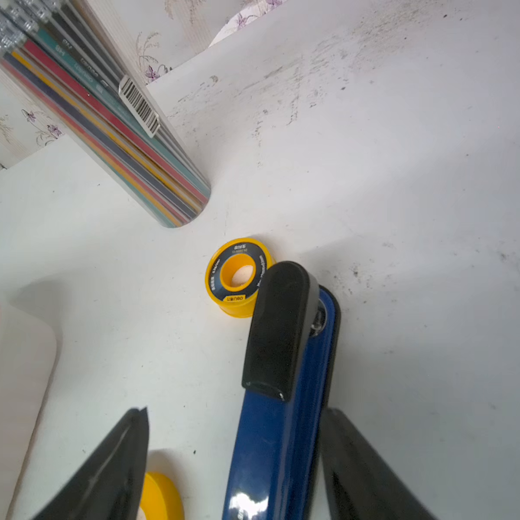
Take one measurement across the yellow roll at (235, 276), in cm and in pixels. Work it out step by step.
True size ≈ 5.5 cm
Opposite edges: (222, 309), (251, 238)
Size in pixels = sqrt((251 - 222)^2 + (309 - 238)^2) = 77 px
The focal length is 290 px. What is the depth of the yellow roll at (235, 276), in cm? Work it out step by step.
Distance = focal length * true size / size in pixels = 290 * 5.5 / 77 = 20.7 cm
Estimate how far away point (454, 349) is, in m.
0.156
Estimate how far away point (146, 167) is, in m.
0.239
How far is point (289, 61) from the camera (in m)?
0.346
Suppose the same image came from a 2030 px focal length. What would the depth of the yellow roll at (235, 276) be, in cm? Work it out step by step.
Distance = focal length * true size / size in pixels = 2030 * 5.5 / 77 = 145.0 cm
